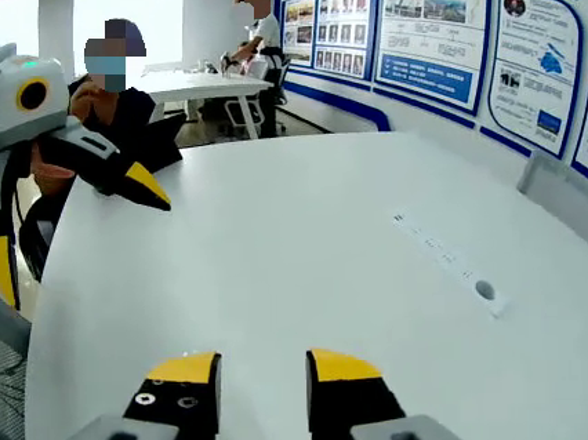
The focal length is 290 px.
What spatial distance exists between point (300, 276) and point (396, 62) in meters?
2.64

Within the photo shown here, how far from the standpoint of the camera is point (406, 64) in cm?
220.7

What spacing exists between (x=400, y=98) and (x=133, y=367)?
9.087 feet

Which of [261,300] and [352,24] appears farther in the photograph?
[352,24]

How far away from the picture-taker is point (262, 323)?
0.991ft

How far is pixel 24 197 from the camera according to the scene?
6.090ft

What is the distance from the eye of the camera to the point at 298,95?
3.94 meters

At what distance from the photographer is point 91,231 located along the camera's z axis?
40.0 cm

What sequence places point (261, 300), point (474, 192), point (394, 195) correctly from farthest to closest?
1. point (474, 192)
2. point (394, 195)
3. point (261, 300)

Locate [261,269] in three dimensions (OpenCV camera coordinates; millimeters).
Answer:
(-42, 65, 374)

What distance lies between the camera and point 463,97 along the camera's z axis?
182.4 centimetres

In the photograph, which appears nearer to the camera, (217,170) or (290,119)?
(217,170)

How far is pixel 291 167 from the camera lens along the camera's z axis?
66.4 centimetres

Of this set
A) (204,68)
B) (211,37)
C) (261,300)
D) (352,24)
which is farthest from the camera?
(211,37)

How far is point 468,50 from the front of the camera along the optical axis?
1.62m

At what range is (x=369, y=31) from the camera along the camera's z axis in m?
2.44

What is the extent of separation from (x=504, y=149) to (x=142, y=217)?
2.19 meters

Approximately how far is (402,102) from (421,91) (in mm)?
262

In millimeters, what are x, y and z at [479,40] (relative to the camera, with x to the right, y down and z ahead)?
(1392, -1274, 1496)

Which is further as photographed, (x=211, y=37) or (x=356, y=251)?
(x=211, y=37)

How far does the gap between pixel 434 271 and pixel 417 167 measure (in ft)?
1.45

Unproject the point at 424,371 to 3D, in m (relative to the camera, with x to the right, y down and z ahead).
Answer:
(0.142, 0.160, 0.257)

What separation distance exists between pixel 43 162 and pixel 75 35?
4522mm
